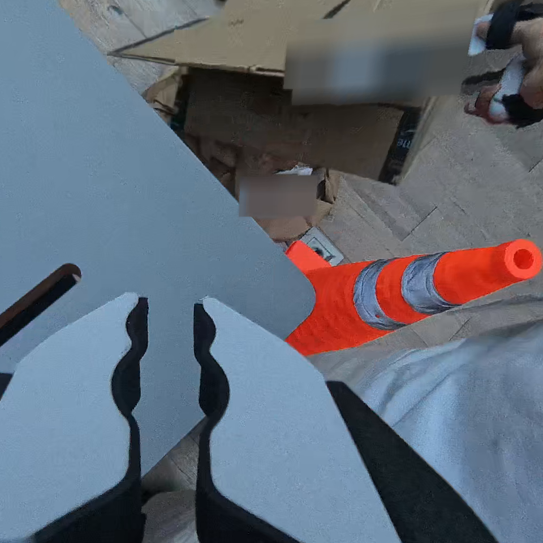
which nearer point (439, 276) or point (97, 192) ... point (97, 192)
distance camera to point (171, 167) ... 17 inches
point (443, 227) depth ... 60 inches
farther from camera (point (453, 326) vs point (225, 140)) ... point (453, 326)
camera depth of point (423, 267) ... 28 inches
